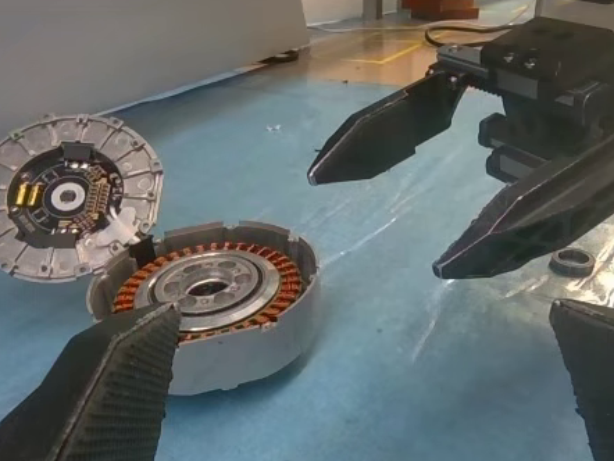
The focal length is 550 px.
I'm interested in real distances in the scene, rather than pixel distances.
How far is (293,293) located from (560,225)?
0.099 meters

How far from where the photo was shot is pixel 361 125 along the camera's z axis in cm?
21.0

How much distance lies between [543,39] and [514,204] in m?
0.072

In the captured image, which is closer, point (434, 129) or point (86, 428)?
point (86, 428)

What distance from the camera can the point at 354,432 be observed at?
18.3cm

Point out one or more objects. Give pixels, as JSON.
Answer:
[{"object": "small dark ring", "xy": [571, 263]}]

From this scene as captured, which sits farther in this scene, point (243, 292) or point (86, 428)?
point (243, 292)

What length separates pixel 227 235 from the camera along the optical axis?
0.256m

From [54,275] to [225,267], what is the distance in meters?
0.077

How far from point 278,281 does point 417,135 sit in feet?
0.268

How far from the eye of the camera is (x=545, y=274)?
0.265 meters

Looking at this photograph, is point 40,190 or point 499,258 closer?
point 499,258

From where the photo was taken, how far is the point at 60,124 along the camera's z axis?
26.9 centimetres

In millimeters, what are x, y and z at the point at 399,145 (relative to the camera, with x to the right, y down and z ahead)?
(37, -34, 222)

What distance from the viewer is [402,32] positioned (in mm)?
923

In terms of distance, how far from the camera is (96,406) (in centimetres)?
6.7

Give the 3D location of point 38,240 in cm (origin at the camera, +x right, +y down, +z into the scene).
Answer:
(-12.2, 0.5, 24.6)

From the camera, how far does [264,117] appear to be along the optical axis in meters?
0.548
